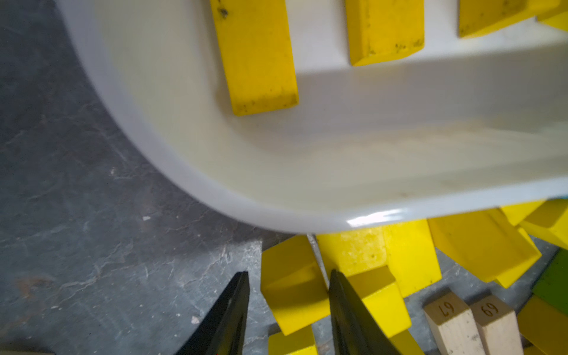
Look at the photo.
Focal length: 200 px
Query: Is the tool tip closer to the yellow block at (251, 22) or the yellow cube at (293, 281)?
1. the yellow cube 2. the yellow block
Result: 1.
